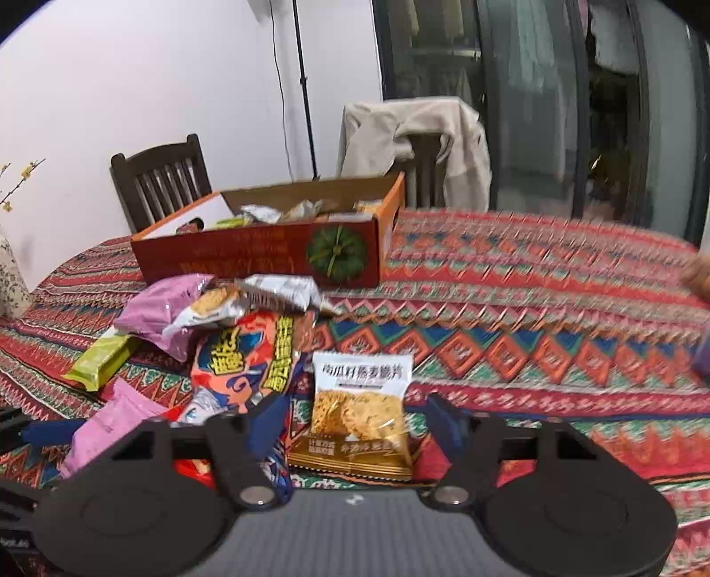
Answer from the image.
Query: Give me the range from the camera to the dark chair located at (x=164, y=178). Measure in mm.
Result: The camera is 868 mm from the dark chair located at (x=164, y=178).
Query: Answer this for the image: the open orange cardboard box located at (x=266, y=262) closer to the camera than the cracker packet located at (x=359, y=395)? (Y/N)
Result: N
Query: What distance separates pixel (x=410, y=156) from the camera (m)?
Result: Roughly 1.032 m from the viewpoint.
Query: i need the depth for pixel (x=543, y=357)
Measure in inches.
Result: About 8.1 in from the camera.
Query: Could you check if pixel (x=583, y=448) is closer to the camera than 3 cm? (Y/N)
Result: N
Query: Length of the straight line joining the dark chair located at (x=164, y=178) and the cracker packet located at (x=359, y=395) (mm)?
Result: Just about 1056 mm.
